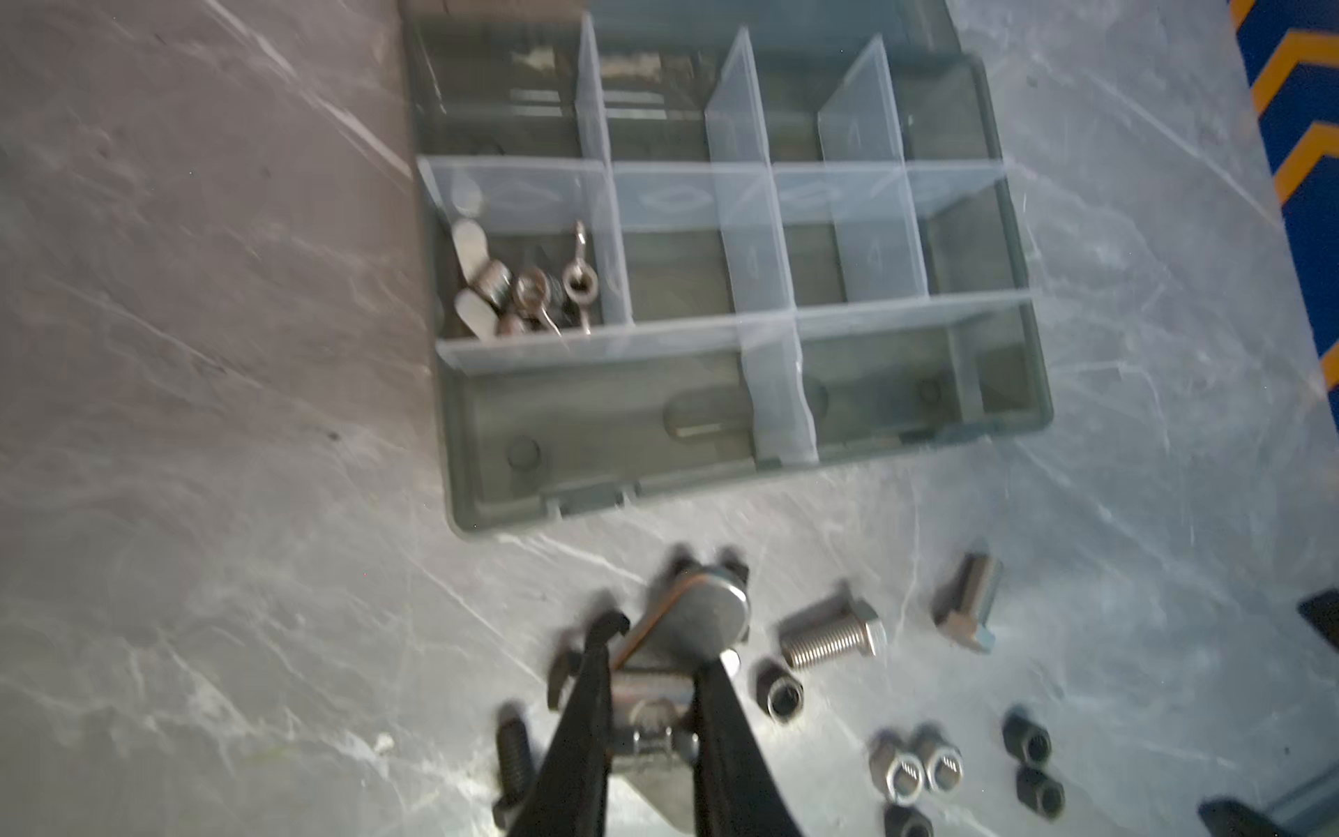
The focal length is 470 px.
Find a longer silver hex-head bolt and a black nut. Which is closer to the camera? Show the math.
Longer silver hex-head bolt: pixel (848, 635), depth ≈ 23.9 cm
Black nut: pixel (1039, 789), depth ≈ 26.5 cm
Compare the depths: 23.9 < 26.5
Answer: longer silver hex-head bolt
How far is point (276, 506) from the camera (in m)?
0.202
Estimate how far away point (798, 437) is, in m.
0.211
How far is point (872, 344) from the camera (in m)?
0.278
